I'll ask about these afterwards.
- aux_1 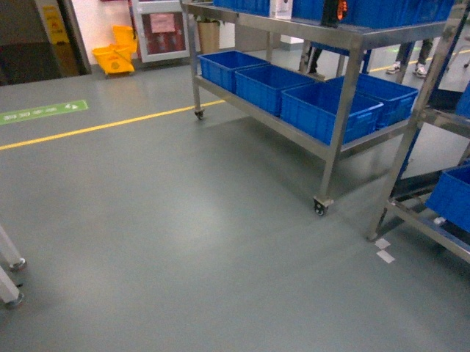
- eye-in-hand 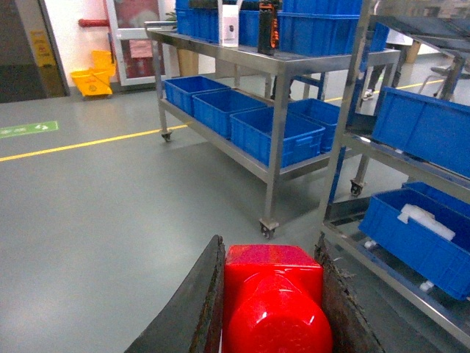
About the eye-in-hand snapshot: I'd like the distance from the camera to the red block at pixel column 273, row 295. Roughly 3.0 inches
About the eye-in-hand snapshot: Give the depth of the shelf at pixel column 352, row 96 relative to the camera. Roughly 39.9 inches
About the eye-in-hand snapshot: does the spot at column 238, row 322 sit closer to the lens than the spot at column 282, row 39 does Yep
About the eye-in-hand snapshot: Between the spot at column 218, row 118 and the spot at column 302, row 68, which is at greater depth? The spot at column 218, row 118
